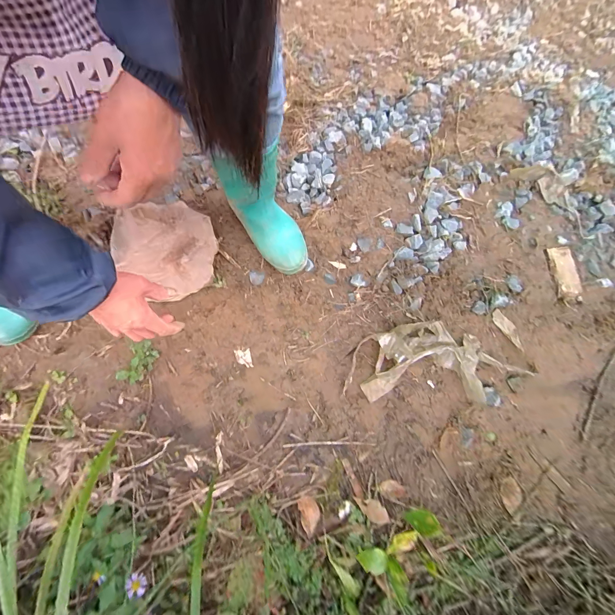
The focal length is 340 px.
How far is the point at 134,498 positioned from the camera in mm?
560

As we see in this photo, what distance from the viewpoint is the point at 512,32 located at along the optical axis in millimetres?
1119

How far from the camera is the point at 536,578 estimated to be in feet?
1.91

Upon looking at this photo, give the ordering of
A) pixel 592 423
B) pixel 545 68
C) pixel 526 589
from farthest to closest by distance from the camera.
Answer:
1. pixel 545 68
2. pixel 592 423
3. pixel 526 589

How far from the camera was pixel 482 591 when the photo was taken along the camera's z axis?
0.57 metres

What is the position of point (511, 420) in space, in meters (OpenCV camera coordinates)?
(0.412, 0.229, 0.686)

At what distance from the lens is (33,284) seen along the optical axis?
0.33m

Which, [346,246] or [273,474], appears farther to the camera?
[346,246]

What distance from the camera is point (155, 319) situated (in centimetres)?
44.3

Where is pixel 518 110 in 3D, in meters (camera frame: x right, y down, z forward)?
(0.588, -0.550, 0.943)

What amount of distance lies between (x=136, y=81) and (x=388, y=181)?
2.075ft

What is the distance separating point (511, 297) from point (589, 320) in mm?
205

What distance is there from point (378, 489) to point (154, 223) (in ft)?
2.12

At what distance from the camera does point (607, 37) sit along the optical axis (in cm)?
111.0

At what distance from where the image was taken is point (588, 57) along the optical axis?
1112mm

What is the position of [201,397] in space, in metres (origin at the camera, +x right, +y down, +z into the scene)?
(-0.198, 0.168, 0.634)

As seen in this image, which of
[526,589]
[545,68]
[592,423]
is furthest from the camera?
[545,68]

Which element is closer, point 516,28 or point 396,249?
point 396,249

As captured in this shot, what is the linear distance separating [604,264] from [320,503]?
0.84m

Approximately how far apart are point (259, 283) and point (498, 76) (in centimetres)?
94.3

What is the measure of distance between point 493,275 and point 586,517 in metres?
0.48

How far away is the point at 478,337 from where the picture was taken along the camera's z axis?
0.72 metres

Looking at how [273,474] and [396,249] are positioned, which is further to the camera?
[396,249]
